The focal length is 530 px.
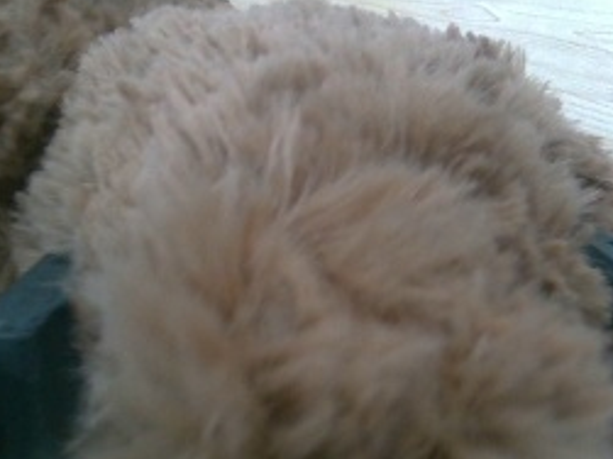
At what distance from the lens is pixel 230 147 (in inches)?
3.13

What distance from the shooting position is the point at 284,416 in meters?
0.06

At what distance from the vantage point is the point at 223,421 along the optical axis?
0.212ft

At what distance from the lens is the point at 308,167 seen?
0.255 feet

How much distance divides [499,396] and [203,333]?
38mm

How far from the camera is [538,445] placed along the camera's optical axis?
64 millimetres

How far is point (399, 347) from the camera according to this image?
6.7 cm

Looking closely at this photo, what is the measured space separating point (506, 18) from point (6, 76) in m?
0.24

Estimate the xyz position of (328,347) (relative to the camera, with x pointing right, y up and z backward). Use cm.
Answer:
(0.3, -1.5, -6.6)

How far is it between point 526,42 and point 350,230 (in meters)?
0.23

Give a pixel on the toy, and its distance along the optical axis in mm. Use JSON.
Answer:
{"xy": [326, 299], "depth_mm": 69}

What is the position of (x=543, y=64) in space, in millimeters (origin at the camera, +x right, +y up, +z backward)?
(109, 76, -247)

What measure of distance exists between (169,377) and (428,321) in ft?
0.11

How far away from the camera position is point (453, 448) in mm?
63

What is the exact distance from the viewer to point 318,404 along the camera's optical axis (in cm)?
6.4
